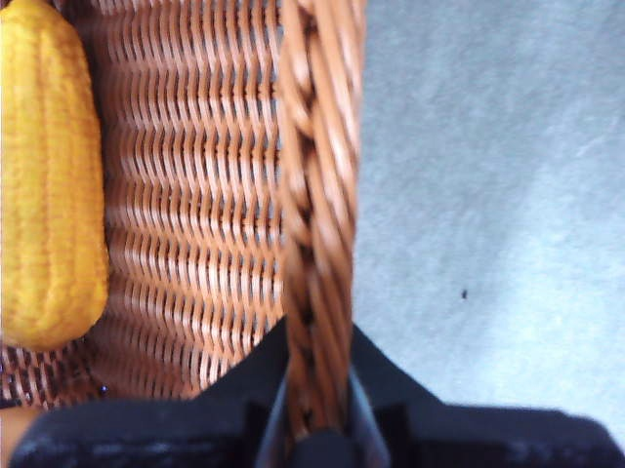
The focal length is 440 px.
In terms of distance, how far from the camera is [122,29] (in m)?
0.184

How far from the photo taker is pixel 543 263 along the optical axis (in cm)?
22.3

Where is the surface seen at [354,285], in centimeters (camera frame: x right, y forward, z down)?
(1.9, 24.7, 3.0)

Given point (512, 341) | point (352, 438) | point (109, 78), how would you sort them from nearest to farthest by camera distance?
point (352, 438), point (109, 78), point (512, 341)

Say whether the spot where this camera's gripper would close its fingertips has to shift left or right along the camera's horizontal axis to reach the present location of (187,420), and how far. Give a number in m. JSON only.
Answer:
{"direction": "left", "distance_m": 0.017}

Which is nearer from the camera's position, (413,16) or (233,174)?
(233,174)

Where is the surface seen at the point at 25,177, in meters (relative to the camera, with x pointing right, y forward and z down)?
(-0.113, 0.170, -0.021)

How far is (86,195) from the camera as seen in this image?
18.6 cm

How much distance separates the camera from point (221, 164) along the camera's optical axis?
0.170m

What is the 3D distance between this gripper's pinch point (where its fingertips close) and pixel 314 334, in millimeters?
33

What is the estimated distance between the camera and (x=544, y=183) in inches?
8.45

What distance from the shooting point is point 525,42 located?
0.668ft

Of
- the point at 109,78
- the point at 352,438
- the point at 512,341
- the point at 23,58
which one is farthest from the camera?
the point at 512,341

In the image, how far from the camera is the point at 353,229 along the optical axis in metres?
0.087

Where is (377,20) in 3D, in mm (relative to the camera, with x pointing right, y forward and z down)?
(28, 215, -103)

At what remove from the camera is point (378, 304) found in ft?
0.806

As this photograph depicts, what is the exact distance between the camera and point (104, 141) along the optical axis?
19.7 centimetres

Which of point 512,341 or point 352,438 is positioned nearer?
point 352,438

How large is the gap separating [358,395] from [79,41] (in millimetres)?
186

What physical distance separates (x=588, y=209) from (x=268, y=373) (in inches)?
7.52

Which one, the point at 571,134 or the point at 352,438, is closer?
the point at 352,438

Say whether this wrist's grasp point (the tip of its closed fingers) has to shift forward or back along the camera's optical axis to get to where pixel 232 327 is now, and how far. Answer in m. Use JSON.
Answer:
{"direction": "forward", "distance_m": 0.054}

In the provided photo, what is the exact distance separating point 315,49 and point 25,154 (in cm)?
14.1

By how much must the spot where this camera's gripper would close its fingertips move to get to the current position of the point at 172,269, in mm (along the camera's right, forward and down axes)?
(-64, 64, -14)

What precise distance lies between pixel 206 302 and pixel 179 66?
0.095 meters

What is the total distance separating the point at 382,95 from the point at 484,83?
4.9cm
